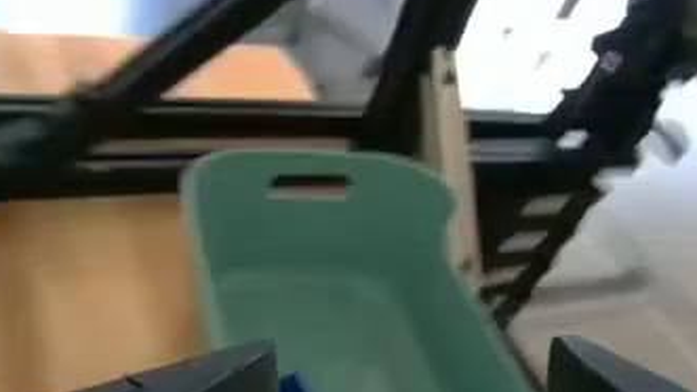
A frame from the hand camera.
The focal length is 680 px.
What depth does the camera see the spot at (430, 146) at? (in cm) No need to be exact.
43 cm.
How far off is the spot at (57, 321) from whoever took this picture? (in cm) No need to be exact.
31 cm.
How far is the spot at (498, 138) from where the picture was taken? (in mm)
552 mm.
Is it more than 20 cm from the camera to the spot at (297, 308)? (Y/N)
Y.
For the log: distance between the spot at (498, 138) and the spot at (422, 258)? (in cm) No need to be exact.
22 cm.
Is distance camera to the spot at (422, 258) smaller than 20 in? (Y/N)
Y.
